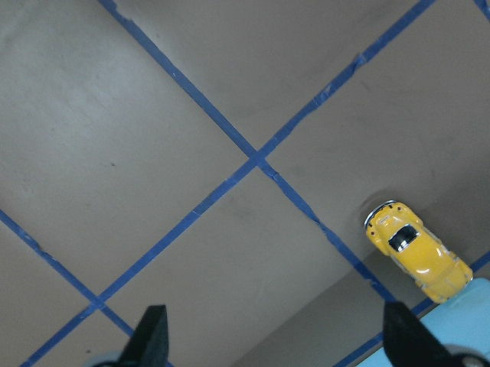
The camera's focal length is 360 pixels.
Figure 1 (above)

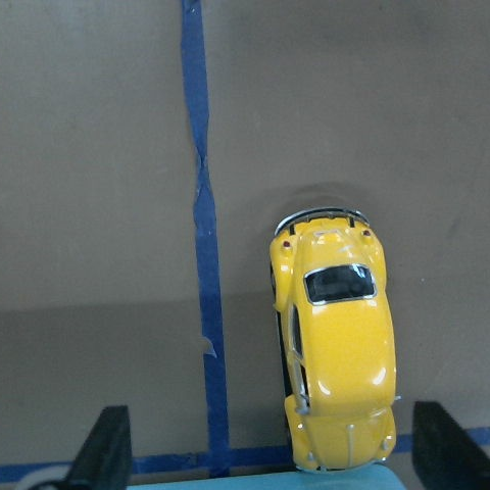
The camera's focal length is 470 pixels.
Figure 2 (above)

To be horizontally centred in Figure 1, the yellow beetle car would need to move left.
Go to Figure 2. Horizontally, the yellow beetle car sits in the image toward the right.
